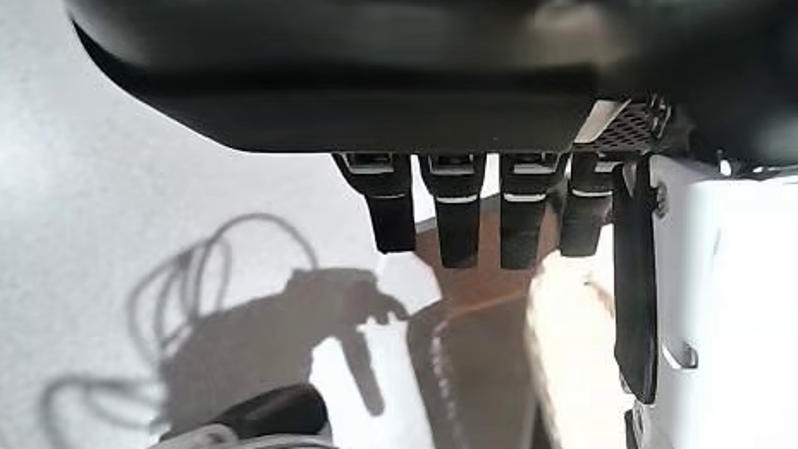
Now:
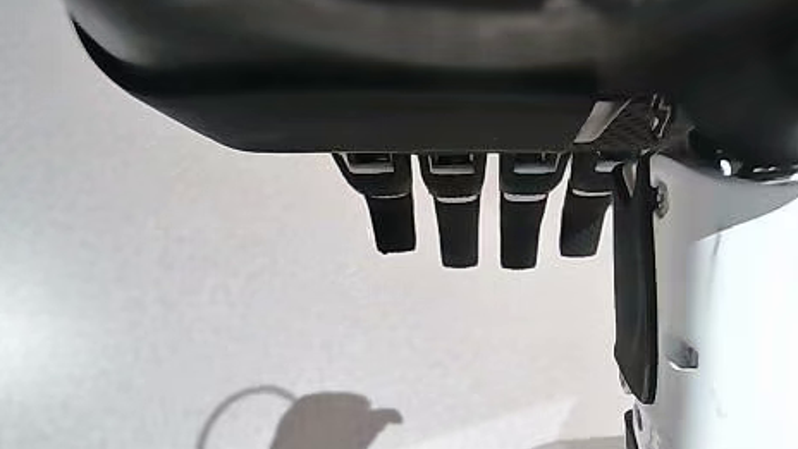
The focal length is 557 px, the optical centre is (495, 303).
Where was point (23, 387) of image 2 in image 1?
[62, 97]
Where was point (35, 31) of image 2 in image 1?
out of view
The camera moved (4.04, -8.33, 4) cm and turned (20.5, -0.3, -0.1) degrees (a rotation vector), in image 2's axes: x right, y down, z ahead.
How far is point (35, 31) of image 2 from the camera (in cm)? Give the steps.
In image 1: out of view, so can't triangulate
Depth ≈ 69.6 cm
